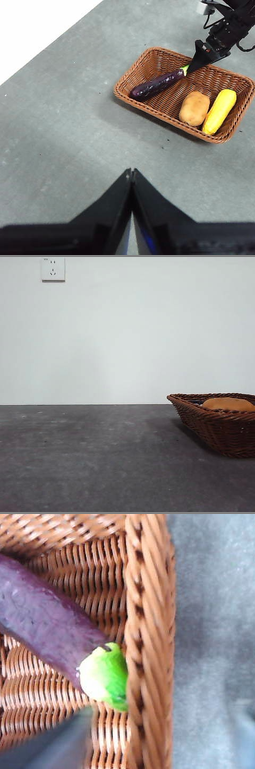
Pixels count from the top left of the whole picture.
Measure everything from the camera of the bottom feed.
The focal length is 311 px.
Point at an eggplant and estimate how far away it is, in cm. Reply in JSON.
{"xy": [25, 618], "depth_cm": 16.2}
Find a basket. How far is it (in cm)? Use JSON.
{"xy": [150, 625], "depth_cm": 10.8}
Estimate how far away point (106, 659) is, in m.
0.13
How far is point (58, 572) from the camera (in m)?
0.22
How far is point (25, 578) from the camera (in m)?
0.17
